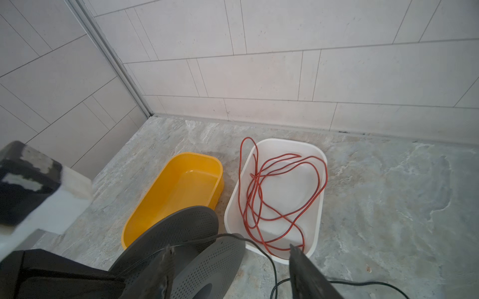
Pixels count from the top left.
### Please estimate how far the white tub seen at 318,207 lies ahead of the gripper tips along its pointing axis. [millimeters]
Approximately 165 mm.

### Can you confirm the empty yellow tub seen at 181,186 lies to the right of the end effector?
No.

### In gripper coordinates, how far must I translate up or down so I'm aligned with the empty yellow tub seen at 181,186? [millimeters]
The up/down move of the end effector in its own frame that lines it up with the empty yellow tub seen at 181,186 is 180 mm down.

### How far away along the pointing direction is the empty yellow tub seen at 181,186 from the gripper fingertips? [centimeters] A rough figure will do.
32 cm.

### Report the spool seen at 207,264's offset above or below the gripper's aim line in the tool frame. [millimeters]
The up/down move of the end effector in its own frame that lines it up with the spool seen at 207,264 is 96 mm down.

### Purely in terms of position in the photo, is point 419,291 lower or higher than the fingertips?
Point 419,291 is lower in the photo.

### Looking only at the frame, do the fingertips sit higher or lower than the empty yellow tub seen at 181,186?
In the frame, the fingertips appear lower than the empty yellow tub seen at 181,186.

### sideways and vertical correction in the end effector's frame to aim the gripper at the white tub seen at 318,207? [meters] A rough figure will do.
To center the white tub seen at 318,207 on the tool axis, the gripper moves 0.16 m right and 0.11 m down.

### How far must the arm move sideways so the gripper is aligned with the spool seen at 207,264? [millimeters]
Roughly 24 mm left for the spool seen at 207,264.

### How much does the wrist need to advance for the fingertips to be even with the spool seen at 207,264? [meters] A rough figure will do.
About 0.06 m along the axis.

